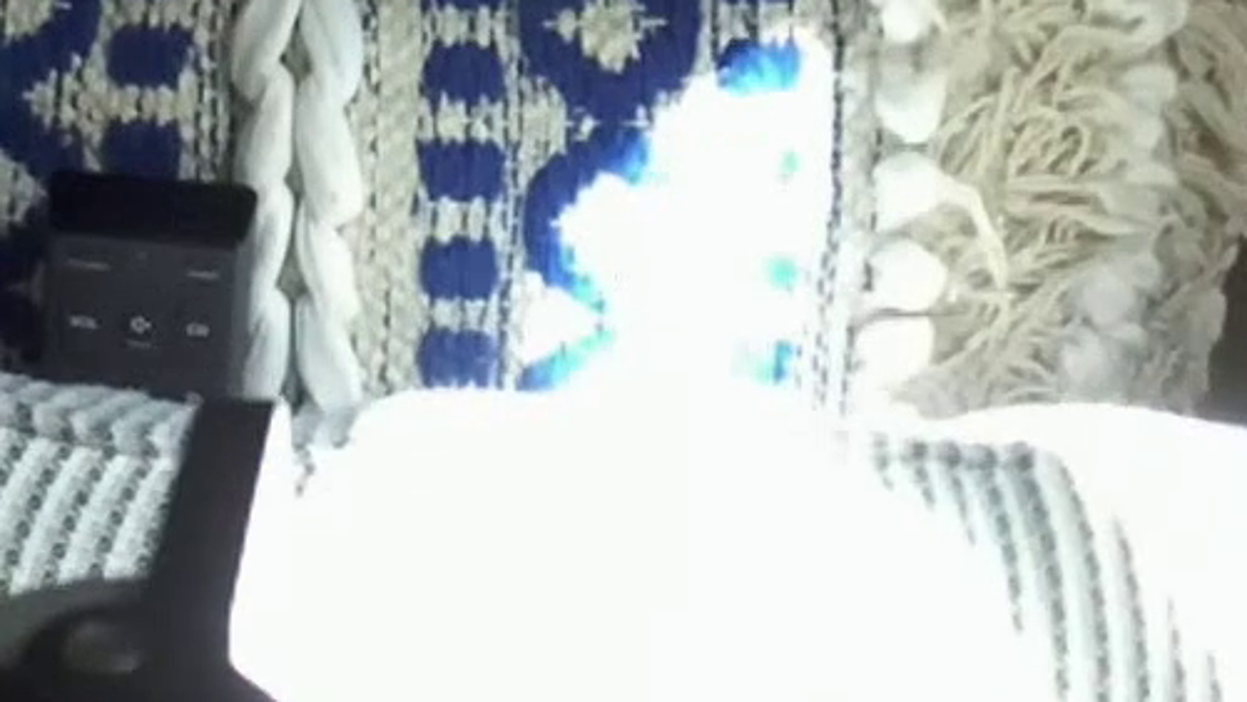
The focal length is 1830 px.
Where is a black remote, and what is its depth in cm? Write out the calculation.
Position in the image: (143, 294)
Edges: (26, 286), (252, 286)
Span in pixels = 252 - 26 = 226 px
Physical span: about 5.0 cm
Depth = focal length * physical span / span in pixels = 1830 * 5.0 / 226 = 40.5 cm
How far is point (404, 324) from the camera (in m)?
0.419
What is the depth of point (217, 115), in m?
0.417
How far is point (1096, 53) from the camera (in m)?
0.411
